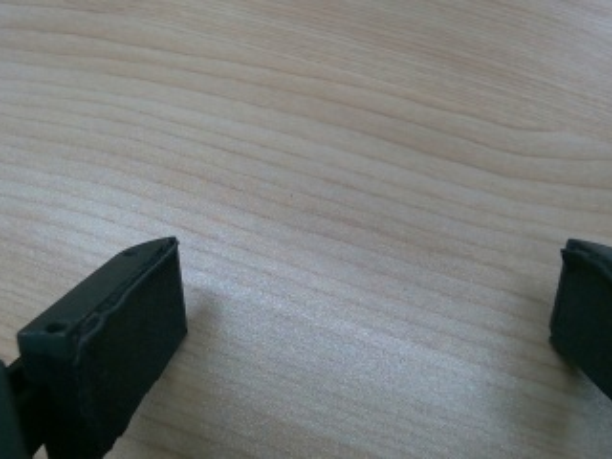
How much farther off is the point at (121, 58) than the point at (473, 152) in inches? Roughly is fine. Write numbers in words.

one inch

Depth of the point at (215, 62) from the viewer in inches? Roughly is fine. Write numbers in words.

six inches

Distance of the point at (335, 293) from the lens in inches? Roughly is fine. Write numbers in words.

four inches

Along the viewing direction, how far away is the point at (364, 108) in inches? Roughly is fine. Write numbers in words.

five inches

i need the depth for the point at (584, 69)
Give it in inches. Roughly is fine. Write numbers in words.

five inches

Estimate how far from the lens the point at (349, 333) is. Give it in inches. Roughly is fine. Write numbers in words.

four inches

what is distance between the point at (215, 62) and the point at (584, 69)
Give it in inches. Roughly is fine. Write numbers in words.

five inches

